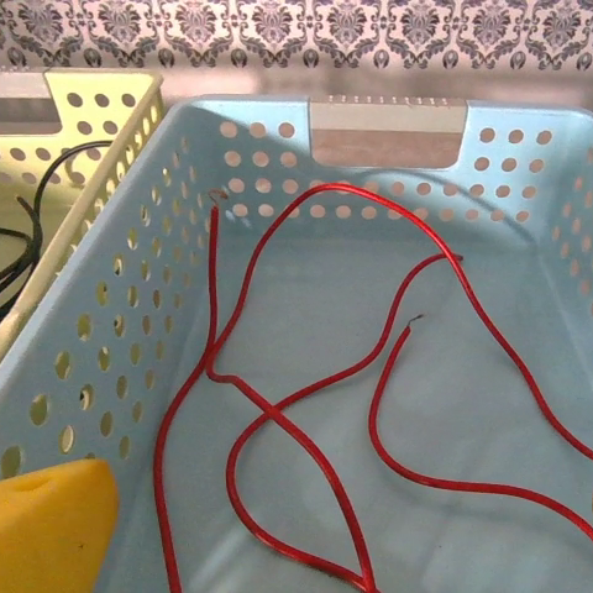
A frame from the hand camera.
The straight-line distance between the gripper tips and the blue basket near (x=540, y=184) is 209 mm.
